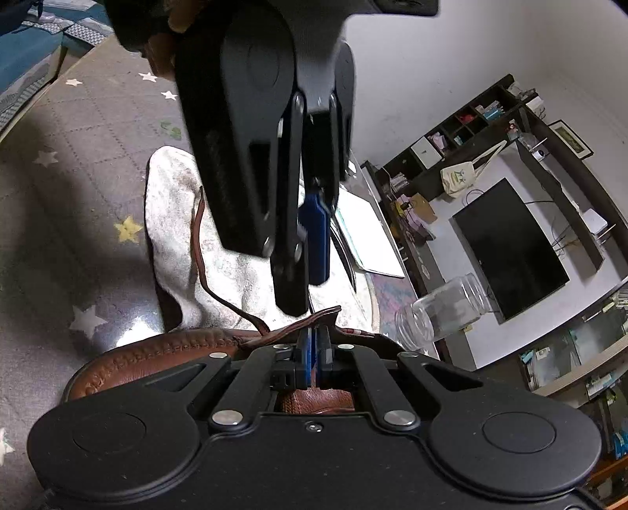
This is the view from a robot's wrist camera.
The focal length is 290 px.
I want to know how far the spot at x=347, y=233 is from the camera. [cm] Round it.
45 centimetres
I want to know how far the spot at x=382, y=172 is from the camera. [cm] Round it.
250 centimetres
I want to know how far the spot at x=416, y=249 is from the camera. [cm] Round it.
212 centimetres
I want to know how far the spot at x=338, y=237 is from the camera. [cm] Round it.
44 centimetres
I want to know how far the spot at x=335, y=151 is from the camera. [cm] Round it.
15 centimetres
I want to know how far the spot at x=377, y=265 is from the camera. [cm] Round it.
48 centimetres
